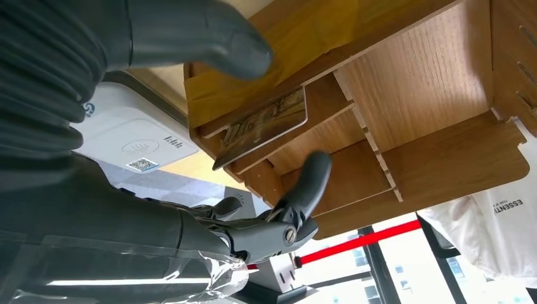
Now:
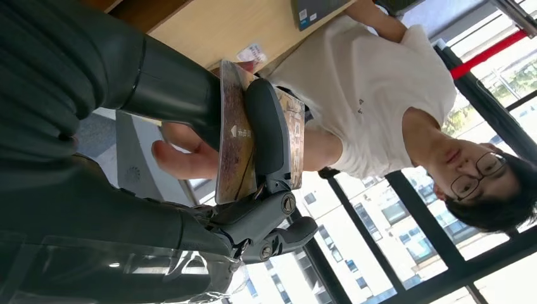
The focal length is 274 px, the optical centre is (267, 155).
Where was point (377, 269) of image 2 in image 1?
out of view
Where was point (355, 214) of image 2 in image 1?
[449, 270]
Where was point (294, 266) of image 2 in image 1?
out of view
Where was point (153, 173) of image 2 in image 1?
[255, 203]
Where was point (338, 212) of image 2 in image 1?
[427, 262]
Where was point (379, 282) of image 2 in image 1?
out of view
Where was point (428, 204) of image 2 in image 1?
out of view
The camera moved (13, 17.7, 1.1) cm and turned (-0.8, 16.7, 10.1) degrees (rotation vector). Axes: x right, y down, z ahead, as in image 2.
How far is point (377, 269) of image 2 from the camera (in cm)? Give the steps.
In image 1: out of view, so can't triangulate
Depth ≈ 312.4 cm
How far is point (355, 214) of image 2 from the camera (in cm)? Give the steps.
In image 1: (449, 270)
Lens distortion: small
With the camera's turn undone = (449, 270) rotated by (0.8, -16.7, -10.1) degrees = (364, 228)
Disparity in y = 228 − 214 = 14 px
Pixels from centre = 228 − 155 = 73 px
Depth = (focal length × move down − pixels from centre × move ahead) ÷ disparity = (274 × 17.7 − 73 × 1.1) ÷ 14 = (4849.8 − 80.3) ÷ 14 = 4769.5 ÷ 14 = 340.7 cm
